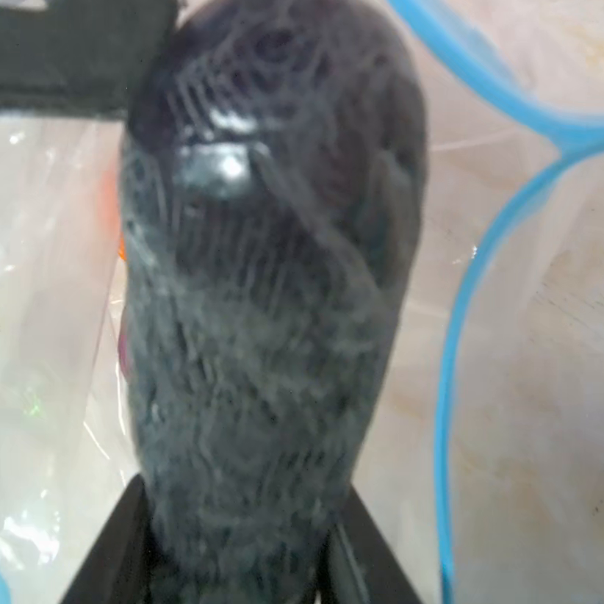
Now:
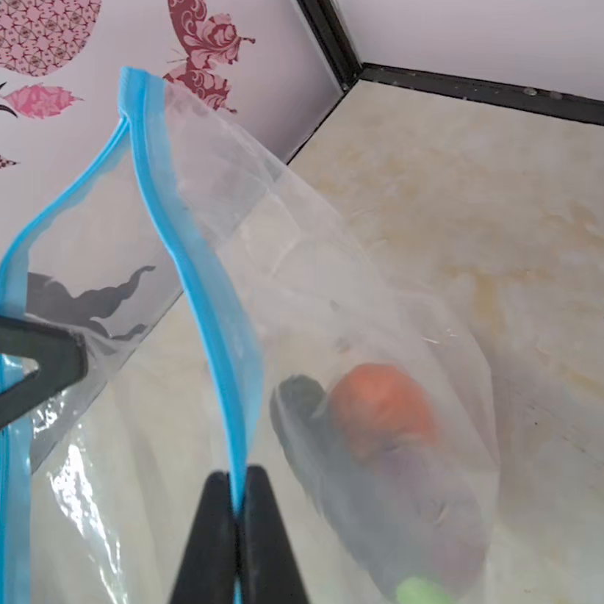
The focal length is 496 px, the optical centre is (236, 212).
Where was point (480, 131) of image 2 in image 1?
out of view
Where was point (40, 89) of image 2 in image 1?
out of view
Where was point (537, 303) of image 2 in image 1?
[425, 81]
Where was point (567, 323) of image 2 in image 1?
[455, 104]
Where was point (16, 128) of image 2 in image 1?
out of view
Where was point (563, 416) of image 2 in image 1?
[432, 197]
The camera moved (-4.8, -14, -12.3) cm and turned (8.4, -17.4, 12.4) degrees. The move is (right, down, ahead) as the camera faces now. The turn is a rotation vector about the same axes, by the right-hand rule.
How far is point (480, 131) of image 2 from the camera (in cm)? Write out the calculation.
Same point in image 1: out of view, so can't triangulate
Depth ≈ 53.6 cm
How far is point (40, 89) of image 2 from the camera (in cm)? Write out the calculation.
Same point in image 1: out of view, so can't triangulate
Depth ≈ 55.2 cm
